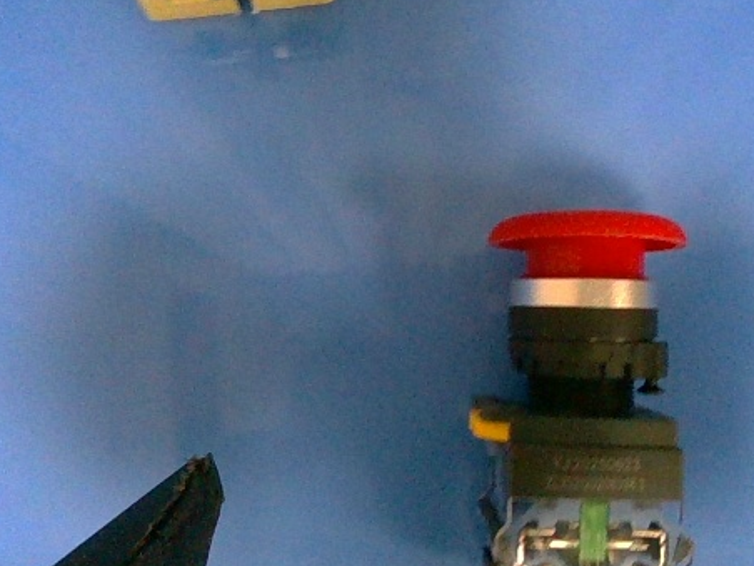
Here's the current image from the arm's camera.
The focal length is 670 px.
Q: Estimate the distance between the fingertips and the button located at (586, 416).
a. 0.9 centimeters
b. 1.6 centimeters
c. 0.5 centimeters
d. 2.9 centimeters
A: d
